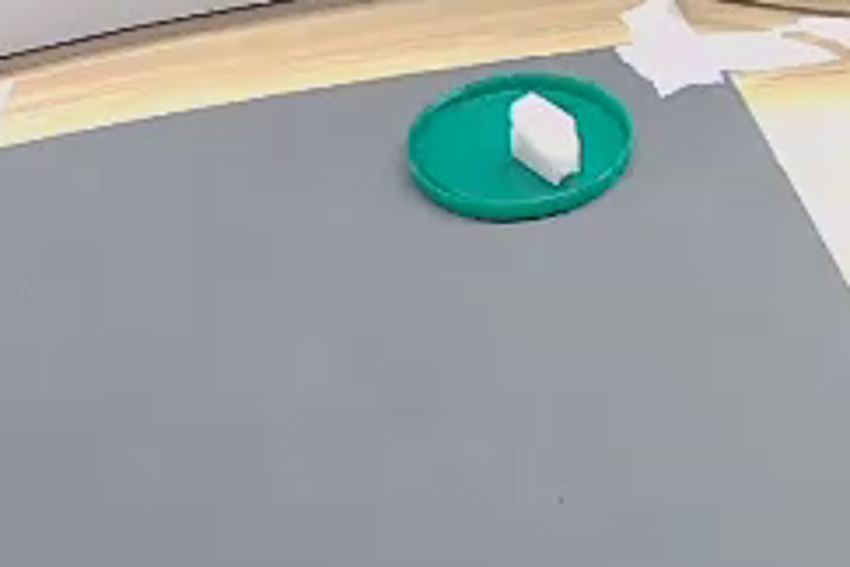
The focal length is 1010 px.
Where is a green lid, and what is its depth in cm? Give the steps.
Pixel: (459, 141)
Opposite edges: (411, 147), (631, 147)
Apparent size = 631 - 411 = 220 px
Actual size ≈ 8.4 cm
Distance from the camera = focal length × actual size / apparent size = 1010 × 8.4 / 220 = 38.6 cm
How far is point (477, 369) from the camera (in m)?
0.299
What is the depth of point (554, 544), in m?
0.246
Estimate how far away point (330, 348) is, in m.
0.310
